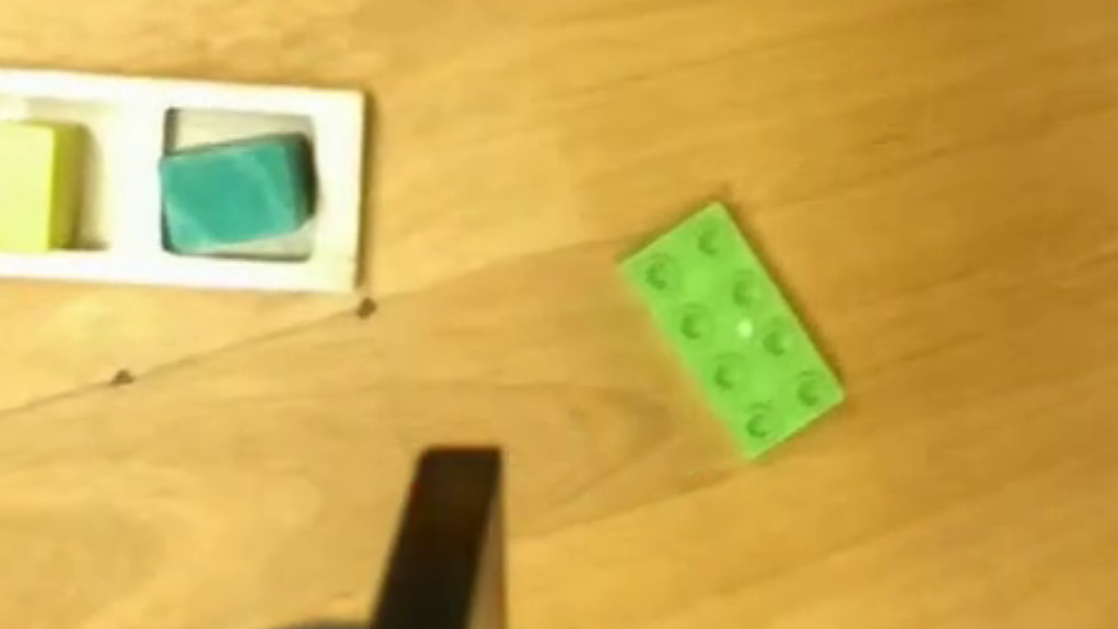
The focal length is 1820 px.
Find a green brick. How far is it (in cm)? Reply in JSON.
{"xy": [736, 331], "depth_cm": 48.2}
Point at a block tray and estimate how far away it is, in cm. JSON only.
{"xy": [115, 267], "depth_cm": 47.5}
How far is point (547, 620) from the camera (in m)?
0.504
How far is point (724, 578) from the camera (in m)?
0.506
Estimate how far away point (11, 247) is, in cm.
46.6
